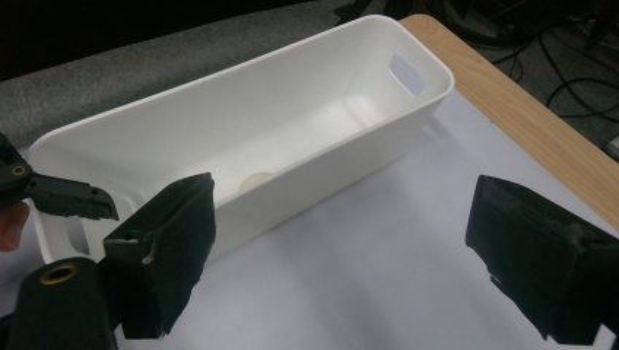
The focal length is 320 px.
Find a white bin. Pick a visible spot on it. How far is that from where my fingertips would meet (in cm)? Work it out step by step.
Where the fingertips would meet: pixel (334, 193), depth ≈ 11.2 cm
White bin: pixel (241, 139), depth ≈ 29.7 cm
Forward = object depth - fingertip depth = 29.7 - 11.2 = 18.5 cm
Right of the fingertips ≈ -7.2 cm
Down from the fingertips ≈ -4.0 cm
Total distance = √(forward² + right² + down²) = √(18.5² + (-7.2)² + (-4.0)²) = 20.3 cm
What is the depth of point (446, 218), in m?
0.283
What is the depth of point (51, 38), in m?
0.949
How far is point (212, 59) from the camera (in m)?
1.302
